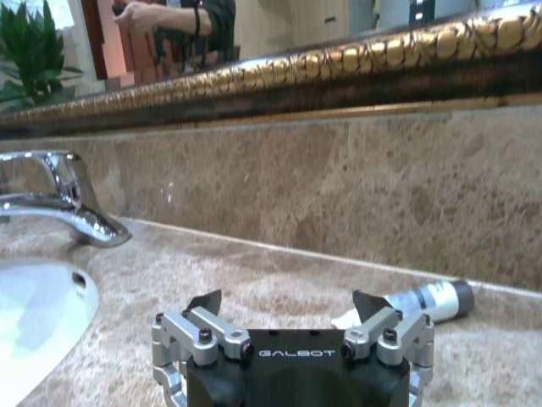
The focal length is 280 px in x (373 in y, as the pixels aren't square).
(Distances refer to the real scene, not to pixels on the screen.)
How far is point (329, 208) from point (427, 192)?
10.1 centimetres

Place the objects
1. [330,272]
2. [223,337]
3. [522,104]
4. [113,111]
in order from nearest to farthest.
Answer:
1. [223,337]
2. [522,104]
3. [330,272]
4. [113,111]

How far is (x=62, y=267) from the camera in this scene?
47.1cm

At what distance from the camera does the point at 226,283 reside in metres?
0.320

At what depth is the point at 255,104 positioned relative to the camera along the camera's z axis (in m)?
0.339

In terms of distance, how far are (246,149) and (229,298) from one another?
0.482 ft

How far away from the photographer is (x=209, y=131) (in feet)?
1.272

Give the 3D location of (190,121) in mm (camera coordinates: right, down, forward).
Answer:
(-121, -96, 404)

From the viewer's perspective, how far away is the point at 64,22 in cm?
123.8

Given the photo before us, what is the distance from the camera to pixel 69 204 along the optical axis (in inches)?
17.02

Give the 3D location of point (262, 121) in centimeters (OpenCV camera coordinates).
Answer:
(-1.4, -8.2, 34.5)

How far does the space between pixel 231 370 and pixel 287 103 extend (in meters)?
0.253

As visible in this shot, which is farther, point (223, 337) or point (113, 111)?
point (113, 111)

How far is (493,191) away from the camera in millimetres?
242

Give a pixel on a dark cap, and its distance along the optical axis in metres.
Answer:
[462,298], 0.224 metres

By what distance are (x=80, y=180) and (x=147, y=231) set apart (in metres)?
0.122

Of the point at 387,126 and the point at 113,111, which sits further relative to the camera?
the point at 113,111

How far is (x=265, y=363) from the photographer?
0.379ft
